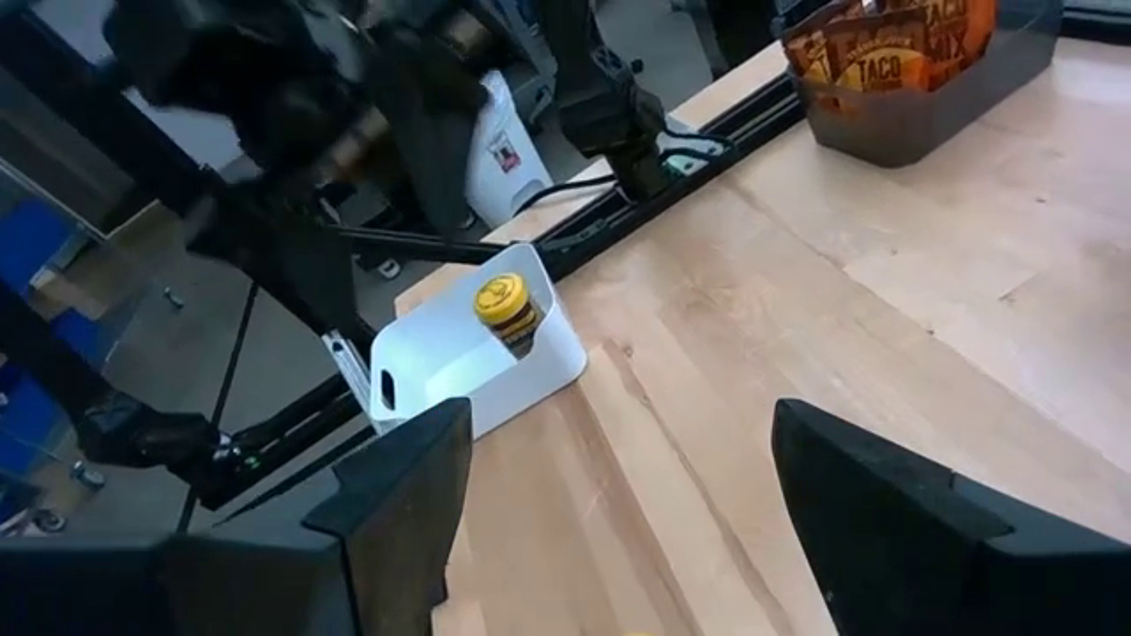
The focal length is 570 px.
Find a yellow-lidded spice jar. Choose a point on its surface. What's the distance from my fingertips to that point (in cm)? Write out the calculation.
Where the fingertips would meet: pixel (622, 418), depth ≈ 10.9 cm
Yellow-lidded spice jar: pixel (508, 311), depth ≈ 46.6 cm
Forward = object depth - fingertip depth = 46.6 - 10.9 = 35.7 cm
Right of the fingertips ≈ -5.8 cm
Down from the fingertips ≈ -2.5 cm
Straight-line distance = sqrt(forward^2 + right^2 + down^2) = sqrt(35.7^2 + (-5.8)^2 + (-2.5)^2) = 36.3 cm
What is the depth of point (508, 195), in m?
2.44
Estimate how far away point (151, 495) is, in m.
2.55
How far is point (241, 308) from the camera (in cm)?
341.9
